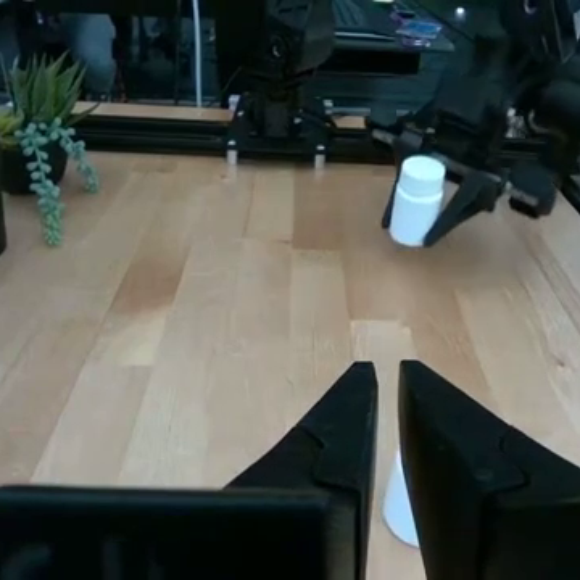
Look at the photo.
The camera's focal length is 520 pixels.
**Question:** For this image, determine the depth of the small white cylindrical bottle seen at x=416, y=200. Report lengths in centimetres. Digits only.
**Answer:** 42.6

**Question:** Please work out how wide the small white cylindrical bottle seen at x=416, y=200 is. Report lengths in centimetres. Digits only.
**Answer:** 4.0

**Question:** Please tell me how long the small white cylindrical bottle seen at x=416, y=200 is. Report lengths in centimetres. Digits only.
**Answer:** 7.5

